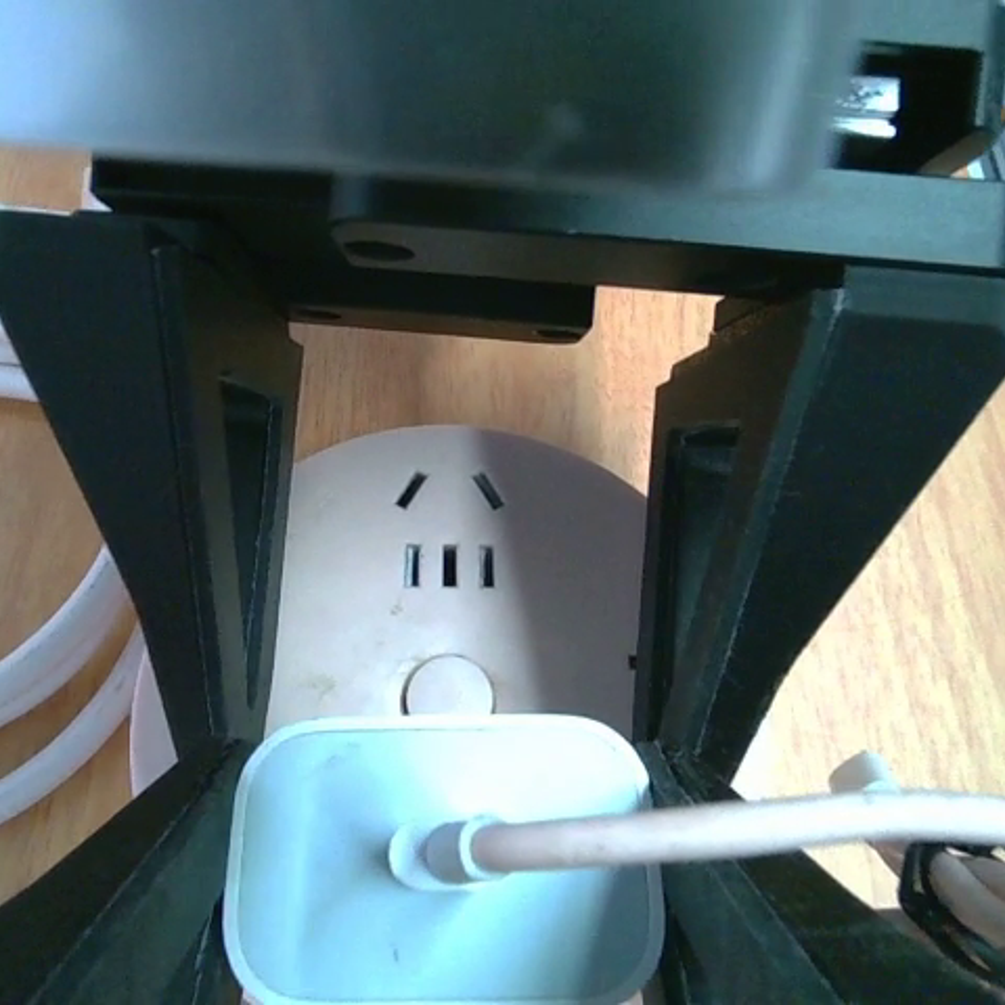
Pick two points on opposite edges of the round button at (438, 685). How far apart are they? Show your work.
Physical size ≈ 1.4 cm
Opposite edges: (403, 685), (490, 685)
Apparent size = 490 - 403 = 87 px
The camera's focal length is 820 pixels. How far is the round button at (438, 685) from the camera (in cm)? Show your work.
Distance from the camera = focal length · physical size / apparent size = 820 · 1.4 / 87 = 13.2 cm
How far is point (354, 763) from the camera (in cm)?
8.3
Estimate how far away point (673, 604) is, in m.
0.120
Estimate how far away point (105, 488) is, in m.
0.092
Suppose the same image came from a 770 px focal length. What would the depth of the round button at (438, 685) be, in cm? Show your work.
Distance from the camera = focal length · physical size / apparent size = 770 · 1.4 / 87 = 12.4 cm
